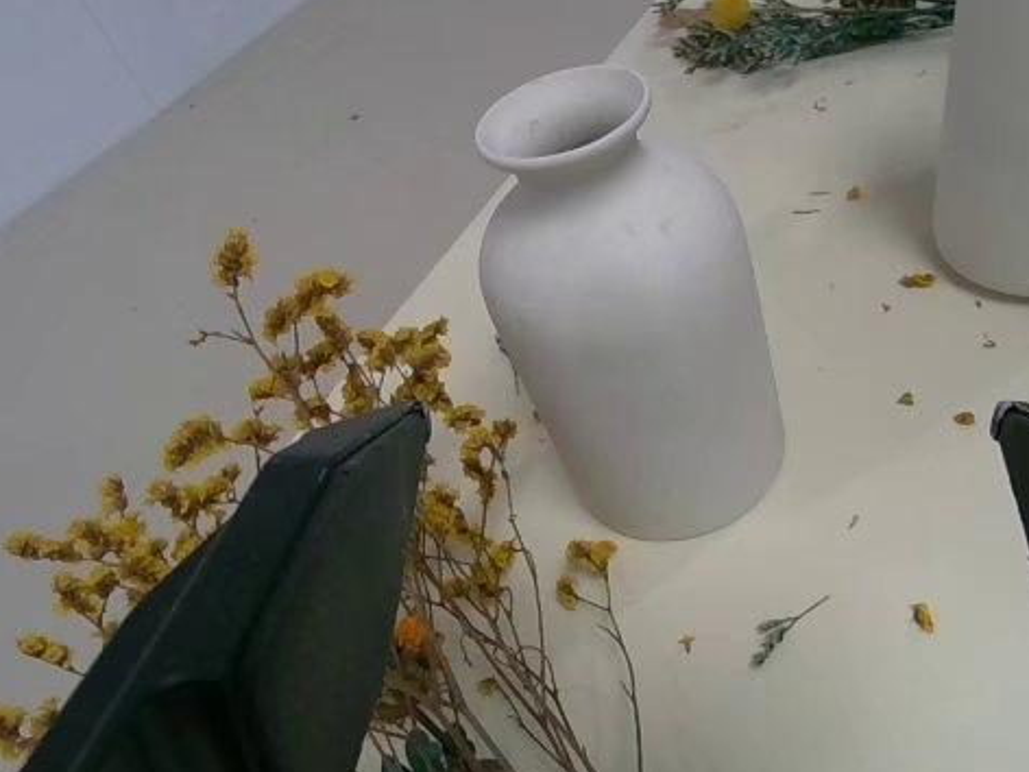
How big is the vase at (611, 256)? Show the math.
Real span ~ 14.5 cm
Endpoints: (551, 74), (703, 532)
Span in pixels = sqrt((703 - 551)**2 + (532 - 74)**2) = 483 px
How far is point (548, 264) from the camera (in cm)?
21.6
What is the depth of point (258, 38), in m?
0.759
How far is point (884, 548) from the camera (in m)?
0.257
